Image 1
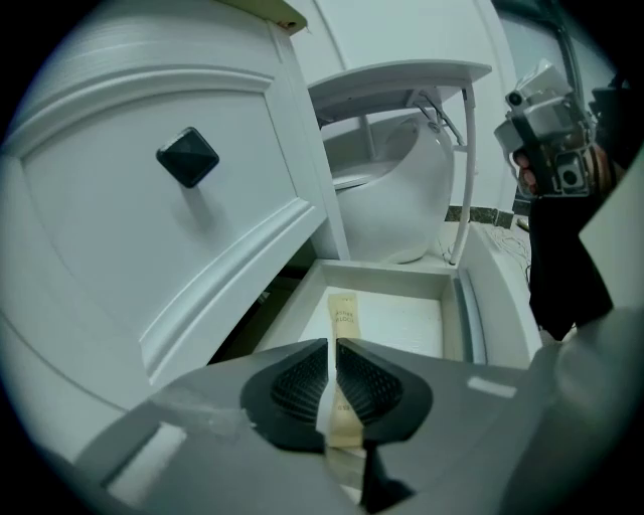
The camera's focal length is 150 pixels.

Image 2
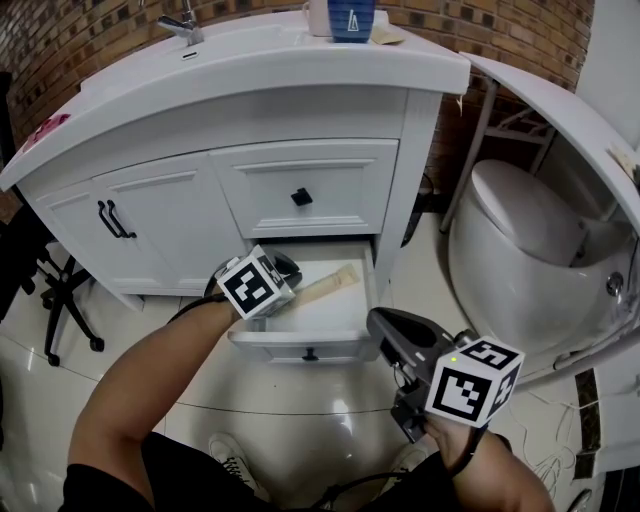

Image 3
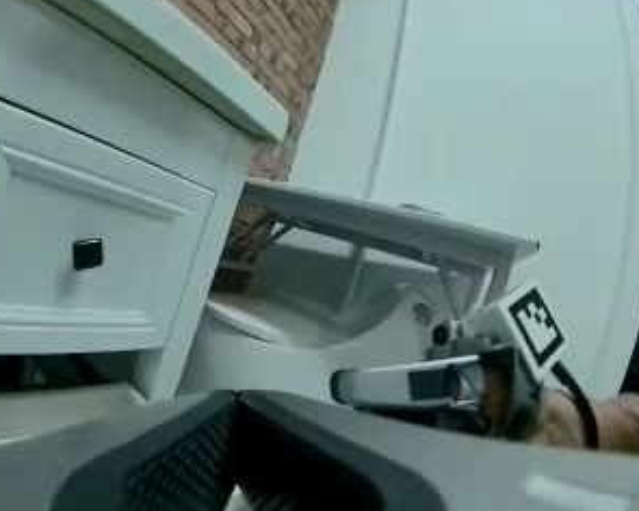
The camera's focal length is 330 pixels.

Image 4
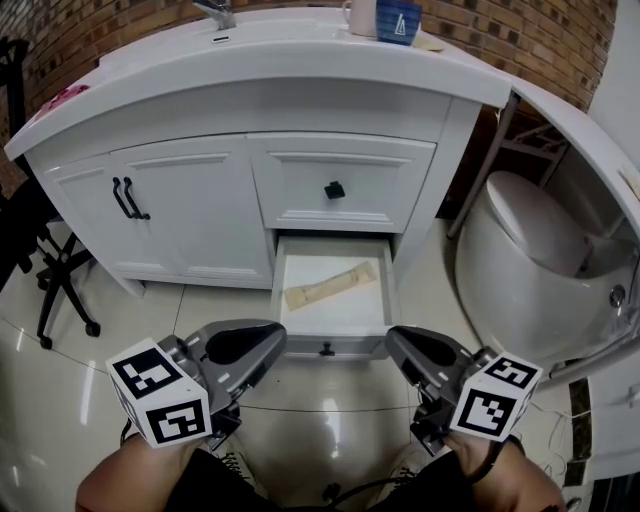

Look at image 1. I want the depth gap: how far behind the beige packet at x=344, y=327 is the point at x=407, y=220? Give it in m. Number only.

0.311

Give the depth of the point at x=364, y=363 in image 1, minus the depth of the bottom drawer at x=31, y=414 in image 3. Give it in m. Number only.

-0.181

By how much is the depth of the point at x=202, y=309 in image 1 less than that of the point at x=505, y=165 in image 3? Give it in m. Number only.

1.065

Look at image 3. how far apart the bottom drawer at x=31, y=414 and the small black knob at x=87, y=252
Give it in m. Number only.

0.215

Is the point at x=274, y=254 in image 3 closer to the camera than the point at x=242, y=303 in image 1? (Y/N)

N.

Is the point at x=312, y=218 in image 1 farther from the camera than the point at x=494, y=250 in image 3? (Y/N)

N.

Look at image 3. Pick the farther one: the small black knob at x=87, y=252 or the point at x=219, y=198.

point at x=219, y=198

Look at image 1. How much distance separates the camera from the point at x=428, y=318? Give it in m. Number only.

0.194

